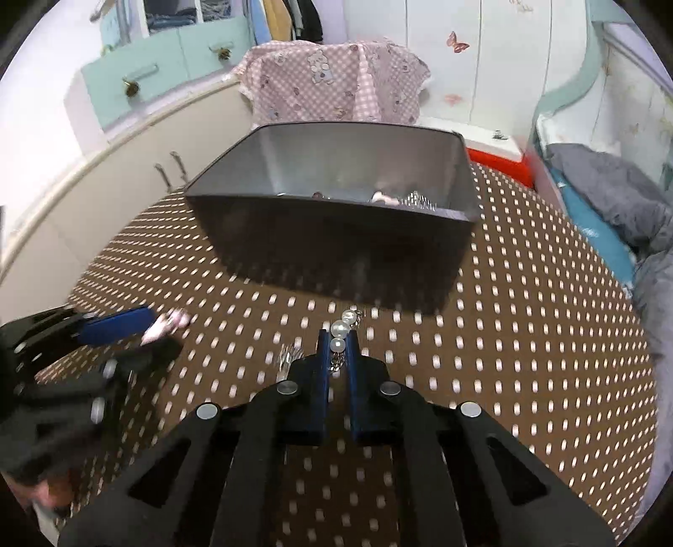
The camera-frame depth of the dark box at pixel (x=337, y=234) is 11cm.
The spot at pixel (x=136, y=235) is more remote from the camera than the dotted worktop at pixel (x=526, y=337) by 10cm.
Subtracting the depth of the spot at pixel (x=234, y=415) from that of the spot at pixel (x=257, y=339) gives 7cm.
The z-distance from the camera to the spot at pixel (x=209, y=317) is 15cm.
